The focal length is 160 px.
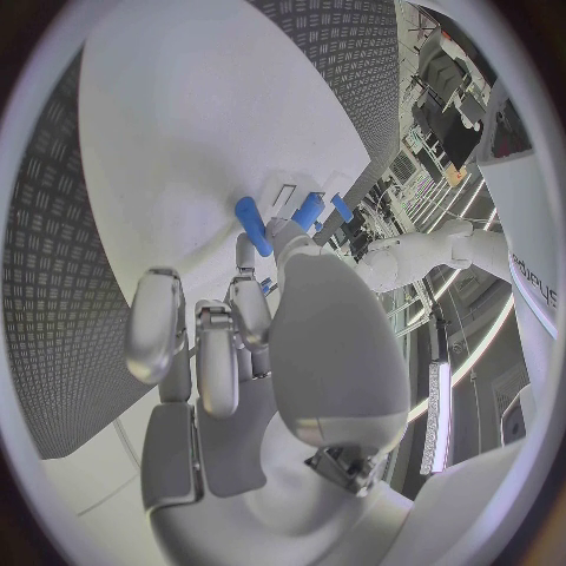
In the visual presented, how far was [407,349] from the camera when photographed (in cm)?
205.5

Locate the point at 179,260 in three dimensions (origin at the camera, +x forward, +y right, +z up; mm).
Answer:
(115, -80, 15)

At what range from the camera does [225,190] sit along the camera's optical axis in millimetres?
99

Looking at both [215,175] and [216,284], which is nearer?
[215,175]

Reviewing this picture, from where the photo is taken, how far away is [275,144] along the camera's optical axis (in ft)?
0.315

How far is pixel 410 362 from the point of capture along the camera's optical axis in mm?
1963

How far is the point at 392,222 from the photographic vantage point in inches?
26.57

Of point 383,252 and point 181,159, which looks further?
point 383,252

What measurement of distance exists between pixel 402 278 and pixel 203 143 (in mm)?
434

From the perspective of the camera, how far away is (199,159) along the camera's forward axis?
7.1 centimetres

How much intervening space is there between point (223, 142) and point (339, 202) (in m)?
0.202

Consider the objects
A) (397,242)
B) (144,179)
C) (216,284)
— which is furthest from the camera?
(397,242)

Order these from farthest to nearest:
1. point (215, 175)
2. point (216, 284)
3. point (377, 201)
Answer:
1. point (377, 201)
2. point (216, 284)
3. point (215, 175)

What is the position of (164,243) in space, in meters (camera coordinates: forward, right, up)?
(0.093, -0.079, 0.022)

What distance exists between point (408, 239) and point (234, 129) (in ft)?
1.415

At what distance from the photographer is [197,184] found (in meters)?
0.081

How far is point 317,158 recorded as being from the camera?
0.141 meters

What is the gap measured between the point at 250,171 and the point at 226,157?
2.3cm

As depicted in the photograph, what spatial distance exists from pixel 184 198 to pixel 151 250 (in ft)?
0.128

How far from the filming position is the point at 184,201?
83 mm

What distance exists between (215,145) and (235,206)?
0.154 feet

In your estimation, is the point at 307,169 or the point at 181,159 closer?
the point at 181,159

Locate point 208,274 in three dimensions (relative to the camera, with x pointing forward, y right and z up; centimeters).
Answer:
(16.2, -7.5, 0.7)
